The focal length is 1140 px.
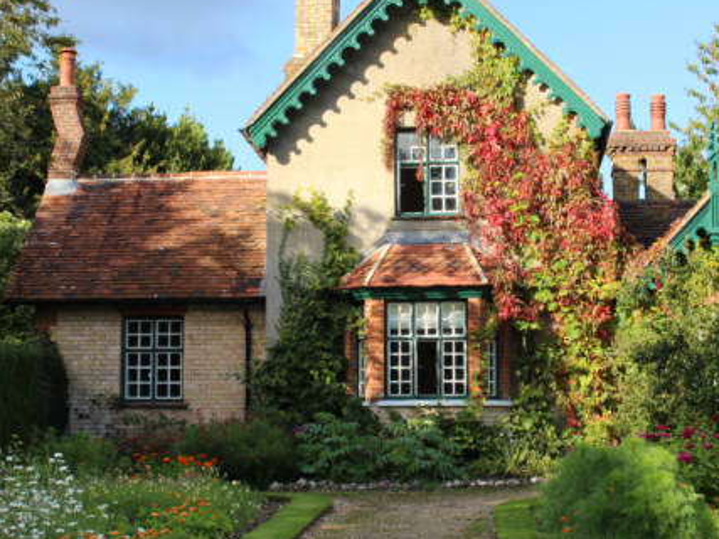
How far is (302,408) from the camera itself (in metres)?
20.0

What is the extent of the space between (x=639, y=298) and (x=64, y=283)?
1083cm

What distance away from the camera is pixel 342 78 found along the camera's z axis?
20910 millimetres

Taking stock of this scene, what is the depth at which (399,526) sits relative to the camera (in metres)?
13.5

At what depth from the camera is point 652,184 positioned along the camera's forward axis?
24.5m

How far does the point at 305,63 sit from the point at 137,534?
11.6 metres

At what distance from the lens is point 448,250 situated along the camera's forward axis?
2027 centimetres

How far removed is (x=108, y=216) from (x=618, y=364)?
37.5 feet

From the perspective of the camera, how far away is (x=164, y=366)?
873 inches

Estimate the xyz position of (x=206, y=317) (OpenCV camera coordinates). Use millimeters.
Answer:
(-2943, 923, 21871)

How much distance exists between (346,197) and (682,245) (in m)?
5.97

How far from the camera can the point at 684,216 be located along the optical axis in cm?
2082

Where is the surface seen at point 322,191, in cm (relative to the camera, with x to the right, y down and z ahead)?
(-68, -142, 2092)

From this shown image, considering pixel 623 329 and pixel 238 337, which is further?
pixel 238 337

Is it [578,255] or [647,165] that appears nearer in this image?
[578,255]

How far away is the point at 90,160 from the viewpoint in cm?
3829

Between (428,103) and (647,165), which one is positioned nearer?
(428,103)

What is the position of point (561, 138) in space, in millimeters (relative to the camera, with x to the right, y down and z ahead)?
(3576, -2304, 20384)

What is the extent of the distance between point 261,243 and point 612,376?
23.8 feet

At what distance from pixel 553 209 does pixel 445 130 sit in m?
2.40

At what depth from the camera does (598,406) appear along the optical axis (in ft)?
64.7
